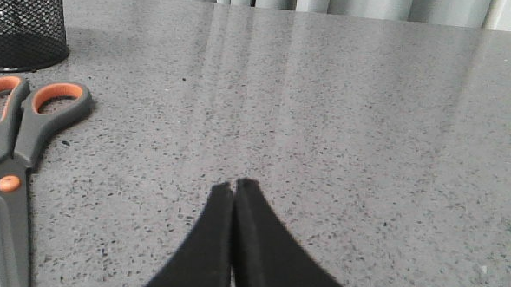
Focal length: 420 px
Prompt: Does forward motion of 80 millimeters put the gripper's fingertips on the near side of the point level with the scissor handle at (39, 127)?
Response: yes

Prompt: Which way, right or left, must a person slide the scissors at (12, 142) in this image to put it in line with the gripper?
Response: right

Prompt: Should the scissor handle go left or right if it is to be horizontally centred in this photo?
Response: right

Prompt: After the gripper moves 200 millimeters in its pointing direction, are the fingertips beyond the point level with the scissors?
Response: yes

